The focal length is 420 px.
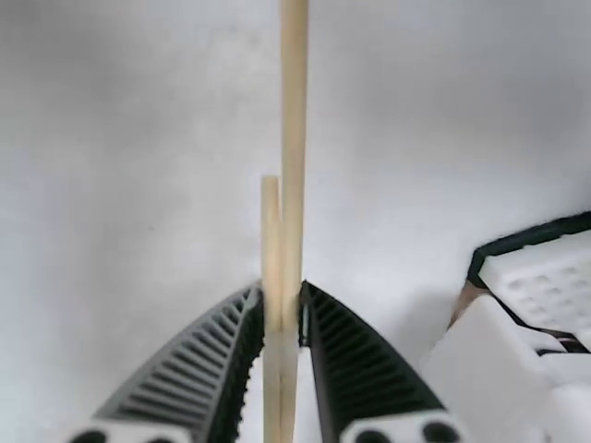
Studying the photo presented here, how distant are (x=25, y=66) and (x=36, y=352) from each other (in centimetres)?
12.7

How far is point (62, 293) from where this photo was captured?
179 mm

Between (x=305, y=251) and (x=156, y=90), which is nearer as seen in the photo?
(x=156, y=90)

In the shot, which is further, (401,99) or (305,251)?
(305,251)

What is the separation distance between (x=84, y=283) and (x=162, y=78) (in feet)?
0.307

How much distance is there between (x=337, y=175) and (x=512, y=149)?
0.217 feet

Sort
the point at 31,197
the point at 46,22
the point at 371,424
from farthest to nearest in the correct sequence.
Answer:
the point at 31,197
the point at 46,22
the point at 371,424

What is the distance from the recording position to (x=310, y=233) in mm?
170

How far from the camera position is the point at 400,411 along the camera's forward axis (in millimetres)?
82

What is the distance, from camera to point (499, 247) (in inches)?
6.84

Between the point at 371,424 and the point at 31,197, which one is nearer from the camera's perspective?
the point at 371,424

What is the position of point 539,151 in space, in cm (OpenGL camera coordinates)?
(9.2, 2.7, -15.8)

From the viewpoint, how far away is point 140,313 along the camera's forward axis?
184 millimetres

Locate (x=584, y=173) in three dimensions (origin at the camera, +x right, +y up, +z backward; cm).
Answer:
(11.2, 1.9, -16.3)

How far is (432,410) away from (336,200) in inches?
3.72

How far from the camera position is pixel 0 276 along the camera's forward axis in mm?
174

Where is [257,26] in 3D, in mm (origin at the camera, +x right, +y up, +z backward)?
(-12, 64, -136)

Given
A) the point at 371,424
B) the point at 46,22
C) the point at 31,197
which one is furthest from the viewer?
the point at 31,197

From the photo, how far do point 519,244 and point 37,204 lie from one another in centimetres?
19.2

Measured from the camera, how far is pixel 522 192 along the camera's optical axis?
16.5cm

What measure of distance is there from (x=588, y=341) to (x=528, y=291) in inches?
1.64

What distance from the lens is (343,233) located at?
17.0 centimetres

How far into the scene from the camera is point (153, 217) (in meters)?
0.164
